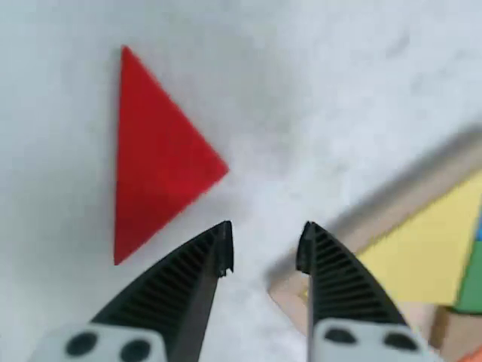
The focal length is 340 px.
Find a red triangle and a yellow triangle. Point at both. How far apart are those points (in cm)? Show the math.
Red triangle: pixel (168, 165), depth ~ 14.6 cm
Yellow triangle: pixel (417, 262), depth ~ 14.8 cm
Difference in the image plane ~ 11.5 cm
Depth difference = 14.8 - 14.6 = 0.2 cm
Straight-line distance = sqrt(difference in the image plane**2 + depth difference**2) = sqrt(11.5**2 + 0.2**2) = 11.5 cm
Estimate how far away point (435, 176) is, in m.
0.14
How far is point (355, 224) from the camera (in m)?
0.15
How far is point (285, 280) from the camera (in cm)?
15.1
